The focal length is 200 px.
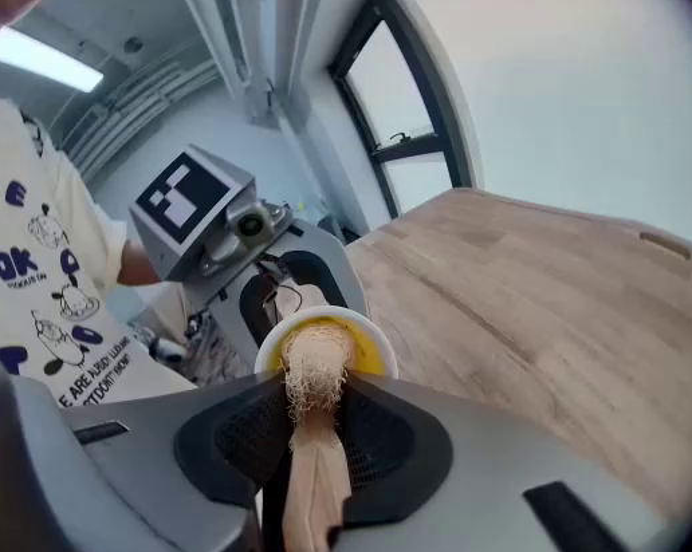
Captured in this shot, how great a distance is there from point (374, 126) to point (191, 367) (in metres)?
2.782

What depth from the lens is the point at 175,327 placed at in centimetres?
189.1

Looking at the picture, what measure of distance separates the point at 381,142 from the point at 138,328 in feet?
9.977

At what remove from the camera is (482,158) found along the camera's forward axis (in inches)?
31.86

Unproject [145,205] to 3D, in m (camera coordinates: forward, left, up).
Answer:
(0.093, 0.134, 0.047)

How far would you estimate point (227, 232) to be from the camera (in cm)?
12.4

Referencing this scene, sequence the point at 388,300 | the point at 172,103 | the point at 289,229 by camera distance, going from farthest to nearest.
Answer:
the point at 172,103 > the point at 388,300 > the point at 289,229

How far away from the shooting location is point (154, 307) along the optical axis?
1735 millimetres

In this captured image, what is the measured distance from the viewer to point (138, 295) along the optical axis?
5.515 ft

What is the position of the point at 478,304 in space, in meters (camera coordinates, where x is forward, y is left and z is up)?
(0.292, -0.207, -0.046)

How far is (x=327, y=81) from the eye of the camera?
3.980ft

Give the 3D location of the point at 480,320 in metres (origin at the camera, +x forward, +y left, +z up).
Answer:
(0.270, -0.197, -0.066)

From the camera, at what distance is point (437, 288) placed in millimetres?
358

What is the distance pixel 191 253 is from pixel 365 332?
124 mm

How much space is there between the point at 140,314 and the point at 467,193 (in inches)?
117.50

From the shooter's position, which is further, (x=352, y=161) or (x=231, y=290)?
(x=352, y=161)

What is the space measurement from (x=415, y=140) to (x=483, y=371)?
1.277m

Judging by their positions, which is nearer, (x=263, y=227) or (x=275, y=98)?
(x=263, y=227)

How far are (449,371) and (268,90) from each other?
7.805ft

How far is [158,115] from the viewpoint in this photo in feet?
4.564

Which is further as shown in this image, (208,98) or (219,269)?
(208,98)

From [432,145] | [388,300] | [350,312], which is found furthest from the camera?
[432,145]

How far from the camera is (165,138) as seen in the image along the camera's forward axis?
61.01 inches
